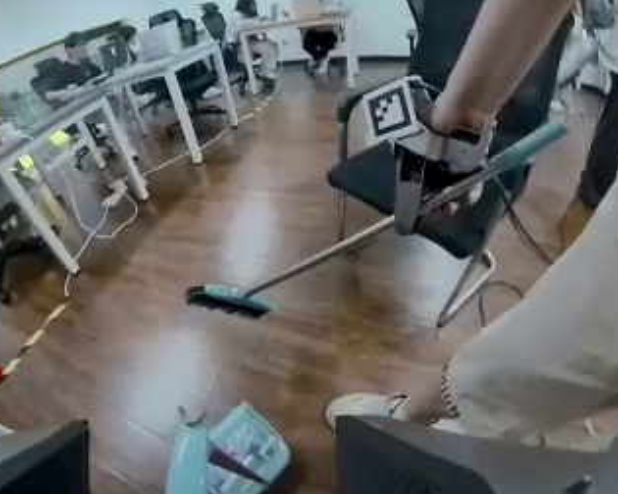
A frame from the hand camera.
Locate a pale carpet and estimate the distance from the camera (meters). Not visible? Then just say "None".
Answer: None
